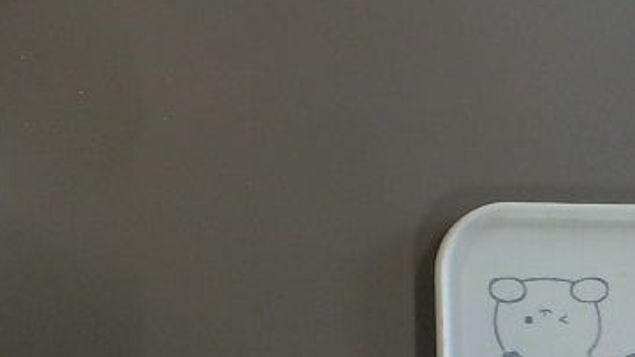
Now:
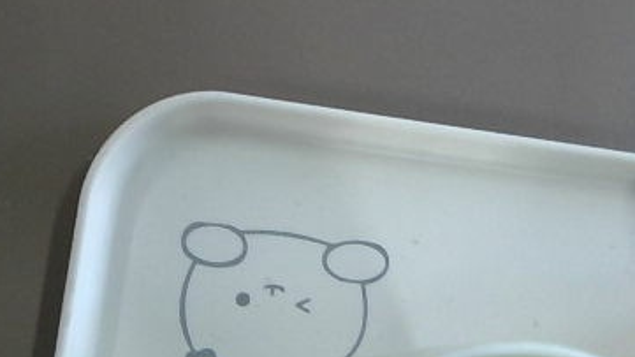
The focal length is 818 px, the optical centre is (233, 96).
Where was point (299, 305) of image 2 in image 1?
[561, 319]
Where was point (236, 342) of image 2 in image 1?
[528, 345]
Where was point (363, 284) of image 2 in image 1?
[595, 302]
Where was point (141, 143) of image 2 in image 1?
[459, 237]
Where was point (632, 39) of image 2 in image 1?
out of view
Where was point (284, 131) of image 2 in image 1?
[538, 218]
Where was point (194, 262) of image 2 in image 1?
[497, 301]
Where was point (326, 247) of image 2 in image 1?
[571, 283]
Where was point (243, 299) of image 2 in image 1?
[529, 320]
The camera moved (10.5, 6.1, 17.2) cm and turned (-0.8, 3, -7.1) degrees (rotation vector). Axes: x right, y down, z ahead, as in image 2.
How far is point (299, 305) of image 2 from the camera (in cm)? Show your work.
Same point in image 1: (561, 319)
Lens distortion: small
Corrected for the turn = (561, 319) rotated by (0.8, -3, 7.1) degrees = (483, 338)
Parallax in x = 483 - 299 = 184 px
Pixels from centre = 483 - 233 = 250 px
Depth = (focal length × move right - pixels from centre × move ahead) / parallax = (818 × 10.5 - 250 × 17.2) / 184 = (8589 - 4300) / 184 = 4289 / 184 = 23.3 cm
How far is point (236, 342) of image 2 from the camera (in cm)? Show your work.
Same point in image 1: (528, 345)
Lens distortion: small
Corrected for the turn = (528, 345) rotated by (0.8, -3, 7.1) degrees = (448, 360)
Parallax in x = 448 - 236 = 212 px
Pixels from centre = 448 - 233 = 215 px
Depth = (focal length × move right - pixels from centre × move ahead) / parallax = (818 × 10.5 - 215 × 17.2) / 212 = (8589 - 3698) / 212 = 4891 / 212 = 23.1 cm
